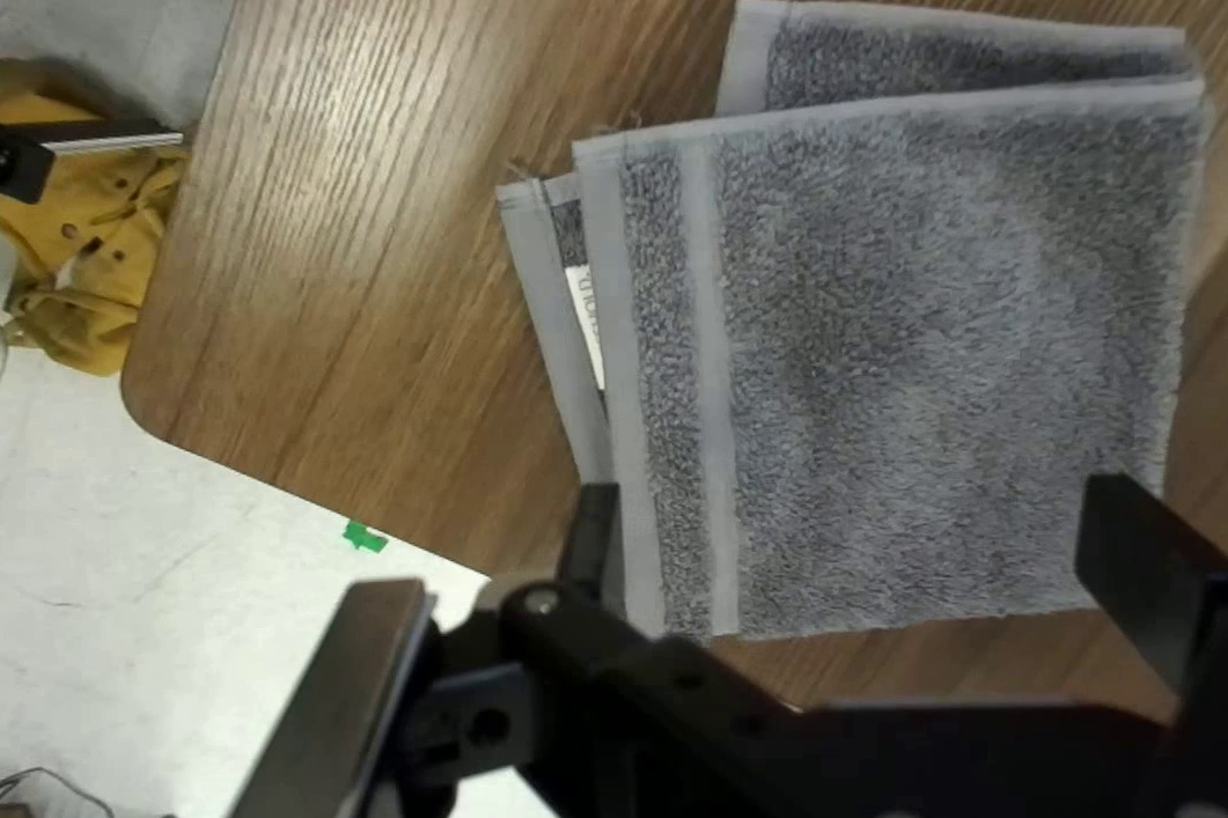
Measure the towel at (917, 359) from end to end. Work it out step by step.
Physical span ≈ 16.6 cm
Edges: (606, 390), (1179, 334)
Apparent span = √((1179 − 606)² + (390 − 334)²) = 576 px
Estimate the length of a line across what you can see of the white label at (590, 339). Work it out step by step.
Physical span ≈ 4.0 cm
Edges: (576, 266), (600, 388)
Apparent span = √((600 − 576)² + (388 − 266)²) = 124 px
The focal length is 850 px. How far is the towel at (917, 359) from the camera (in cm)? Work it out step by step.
Depth = focal length × physical span / apparent span = 850 × 16.6 / 576 = 24.5 cm
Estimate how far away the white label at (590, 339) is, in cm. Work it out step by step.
Depth = focal length × physical span / apparent span = 850 × 4.0 / 124 = 27.4 cm
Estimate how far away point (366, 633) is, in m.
0.10
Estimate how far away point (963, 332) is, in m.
0.25
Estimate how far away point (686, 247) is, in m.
0.24
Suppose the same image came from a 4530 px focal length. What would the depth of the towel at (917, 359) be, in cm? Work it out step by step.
Depth = focal length × physical span / apparent span = 4530 × 16.6 / 576 = 130.6 cm
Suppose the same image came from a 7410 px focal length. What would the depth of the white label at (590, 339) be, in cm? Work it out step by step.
Depth = focal length × physical span / apparent span = 7410 × 4.0 / 124 = 239.0 cm
